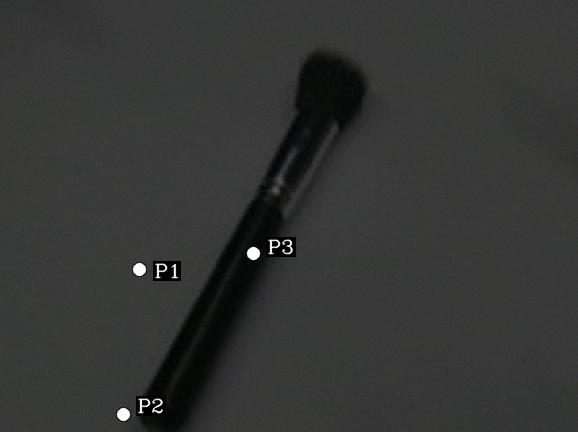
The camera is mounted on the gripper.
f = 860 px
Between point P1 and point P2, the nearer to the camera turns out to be point P2.
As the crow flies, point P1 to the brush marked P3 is 3.3 centimeters.
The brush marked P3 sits 23.0 centimeters from the camera.
